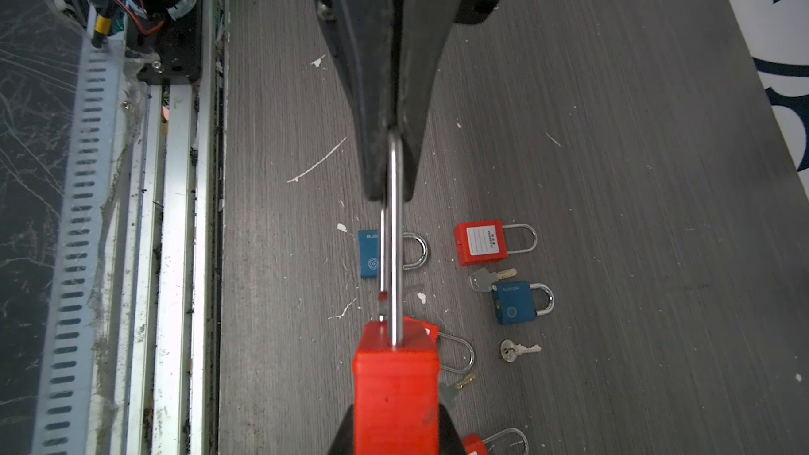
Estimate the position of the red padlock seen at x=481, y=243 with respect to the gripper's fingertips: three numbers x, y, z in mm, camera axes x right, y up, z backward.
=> (87, 55, -205)
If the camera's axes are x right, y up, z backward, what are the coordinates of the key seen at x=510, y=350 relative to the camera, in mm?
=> (113, -95, -294)
